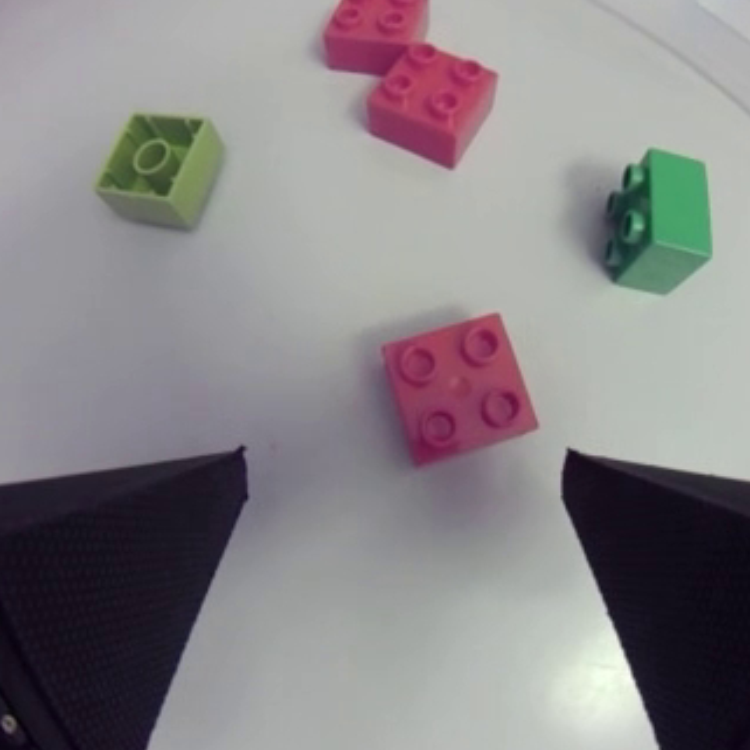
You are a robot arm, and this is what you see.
**Question:** Looking at the picture, what's the actual width of the red brick seen at (456, 391) in cm?
**Answer:** Around 3.2 cm.

**Question:** What's the camera's distance to the red brick seen at (456, 391) in cm?
**Answer:** Around 12.9 cm.

**Question:** If you stretched a string from the dark green brick seen at (662, 220) straight to the red brick seen at (456, 391), how long would it be in cm?
**Answer:** Around 7.1 cm.

**Question:** Camera distance of the dark green brick seen at (662, 220) in cm?
**Answer:** Around 12.8 cm.

